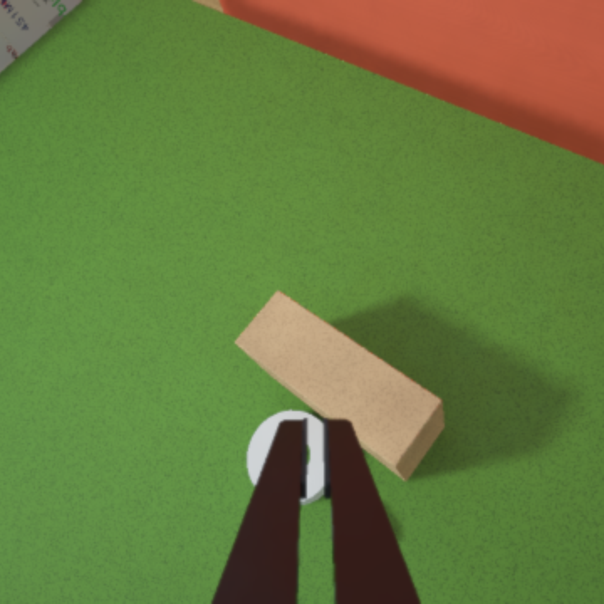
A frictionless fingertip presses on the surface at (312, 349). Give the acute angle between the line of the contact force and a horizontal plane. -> 90 deg
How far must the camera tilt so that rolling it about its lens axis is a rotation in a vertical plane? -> 60 deg
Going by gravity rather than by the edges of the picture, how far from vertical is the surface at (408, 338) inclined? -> 90 deg
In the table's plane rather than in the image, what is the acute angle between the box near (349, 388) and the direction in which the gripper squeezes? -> 40 deg
